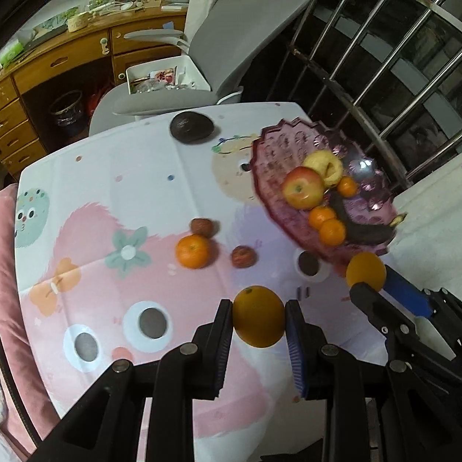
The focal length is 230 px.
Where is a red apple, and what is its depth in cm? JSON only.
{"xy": [302, 188], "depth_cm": 32.8}
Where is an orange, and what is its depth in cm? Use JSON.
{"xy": [192, 250], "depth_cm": 27.7}
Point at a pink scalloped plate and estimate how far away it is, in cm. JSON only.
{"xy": [282, 147], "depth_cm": 36.2}
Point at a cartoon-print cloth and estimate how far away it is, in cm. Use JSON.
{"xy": [106, 208], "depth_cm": 29.2}
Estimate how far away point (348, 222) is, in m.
0.345
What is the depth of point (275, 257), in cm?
34.1
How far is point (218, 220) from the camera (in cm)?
33.5
